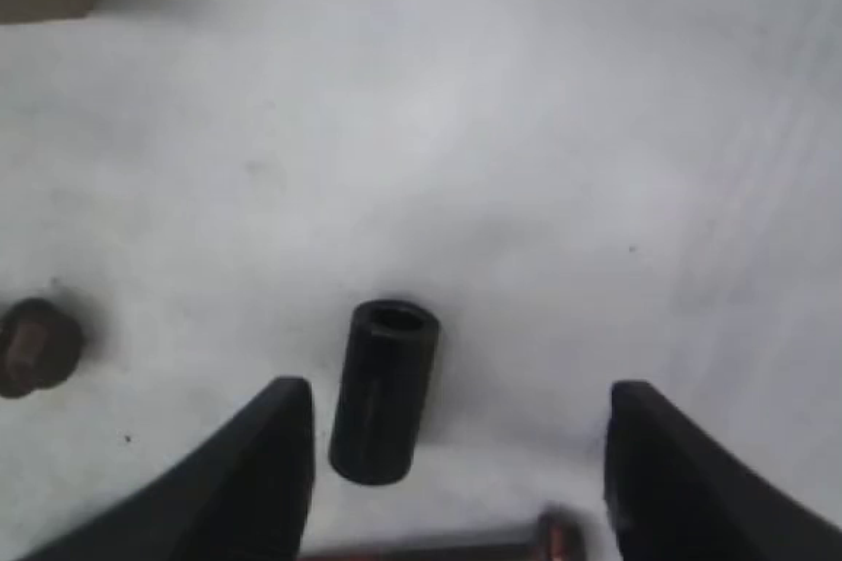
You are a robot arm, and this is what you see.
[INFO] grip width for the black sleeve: 1.8 cm.
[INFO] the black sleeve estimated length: 3.9 cm.
